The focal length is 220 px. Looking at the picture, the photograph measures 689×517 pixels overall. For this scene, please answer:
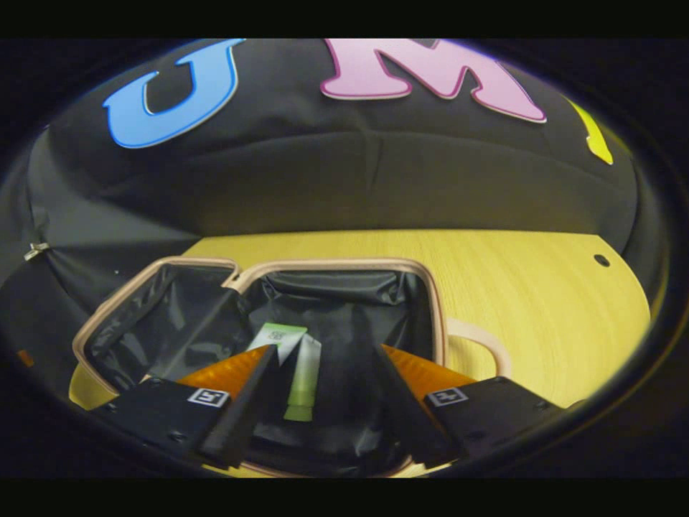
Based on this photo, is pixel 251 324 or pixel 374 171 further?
pixel 374 171

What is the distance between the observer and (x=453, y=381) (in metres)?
0.08

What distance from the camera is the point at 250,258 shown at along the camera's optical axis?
0.39 meters

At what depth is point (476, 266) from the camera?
1.013ft

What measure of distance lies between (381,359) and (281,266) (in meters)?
0.17

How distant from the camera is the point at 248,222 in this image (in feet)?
1.43

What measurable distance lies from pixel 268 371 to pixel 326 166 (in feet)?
1.09

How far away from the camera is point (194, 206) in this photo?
0.39 m

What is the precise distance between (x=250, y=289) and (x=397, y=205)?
11.85 inches

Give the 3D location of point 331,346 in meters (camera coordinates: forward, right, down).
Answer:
(0.205, -0.011, 0.101)

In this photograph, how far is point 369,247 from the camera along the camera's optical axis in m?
0.38

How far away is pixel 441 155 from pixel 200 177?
0.44 meters

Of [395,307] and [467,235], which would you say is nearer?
[395,307]

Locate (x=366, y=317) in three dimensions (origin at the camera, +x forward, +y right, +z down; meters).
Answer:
(0.237, 0.026, 0.074)

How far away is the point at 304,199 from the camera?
388 millimetres

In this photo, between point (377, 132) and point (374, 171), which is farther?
point (374, 171)

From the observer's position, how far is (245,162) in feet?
1.03
